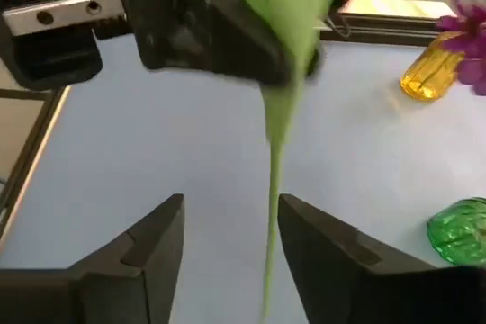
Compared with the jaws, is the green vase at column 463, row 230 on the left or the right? right
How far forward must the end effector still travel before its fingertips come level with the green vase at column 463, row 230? 0.149 m
